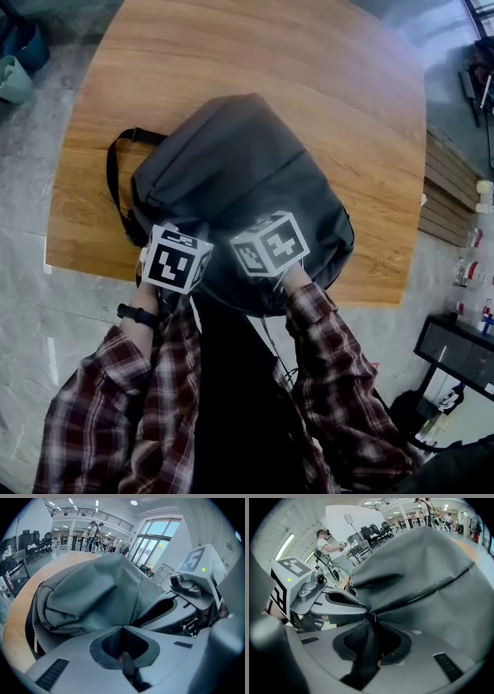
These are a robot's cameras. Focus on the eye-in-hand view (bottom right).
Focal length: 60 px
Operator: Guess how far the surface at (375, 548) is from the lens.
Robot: Somewhere near 2.253m.
